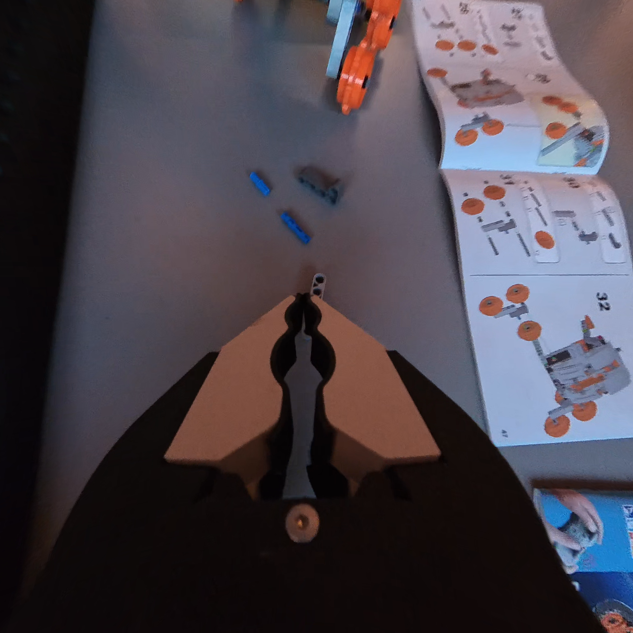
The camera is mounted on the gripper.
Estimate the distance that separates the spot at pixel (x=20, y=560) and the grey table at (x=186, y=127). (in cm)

Close to 25.1 cm.

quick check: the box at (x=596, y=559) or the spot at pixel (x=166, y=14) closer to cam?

The box at (x=596, y=559), I think.

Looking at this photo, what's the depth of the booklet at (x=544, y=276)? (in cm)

The booklet at (x=544, y=276) sits about 19.5 cm away.

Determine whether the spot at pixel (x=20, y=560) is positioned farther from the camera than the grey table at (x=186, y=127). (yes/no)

no

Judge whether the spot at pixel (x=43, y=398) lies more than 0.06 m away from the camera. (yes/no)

yes

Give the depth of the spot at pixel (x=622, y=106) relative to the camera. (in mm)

254 mm.

